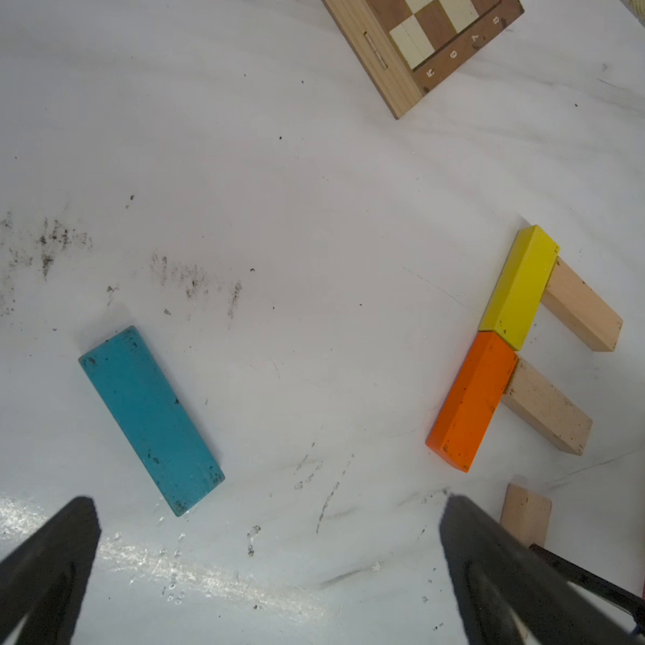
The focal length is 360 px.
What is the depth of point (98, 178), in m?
0.193
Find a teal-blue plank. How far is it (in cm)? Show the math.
Location: (123, 372)
Edges: (105, 341), (203, 497)
Apparent size = sqrt((203 - 105)^2 + (497 - 341)^2) = 184 px
True size ≈ 8.8 cm
Distance = focal length * true size / apparent size = 360 * 8.8 / 184 = 17.2 cm
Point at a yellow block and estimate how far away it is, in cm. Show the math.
Location: (510, 312)
Edges: (500, 336), (544, 231)
Apparent size = sqrt((544 - 500)^2 + (336 - 231)^2) = 114 px
True size ≈ 8.8 cm
Distance = focal length * true size / apparent size = 360 * 8.8 / 114 = 27.8 cm
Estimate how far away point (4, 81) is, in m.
0.182
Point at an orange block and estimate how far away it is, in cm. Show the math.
Location: (467, 410)
Edges: (445, 460), (501, 338)
Apparent size = sqrt((501 - 445)^2 + (460 - 338)^2) = 134 px
True size ≈ 9.0 cm
Distance = focal length * true size / apparent size = 360 * 9.0 / 134 = 24.2 cm
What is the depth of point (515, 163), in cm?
29.2
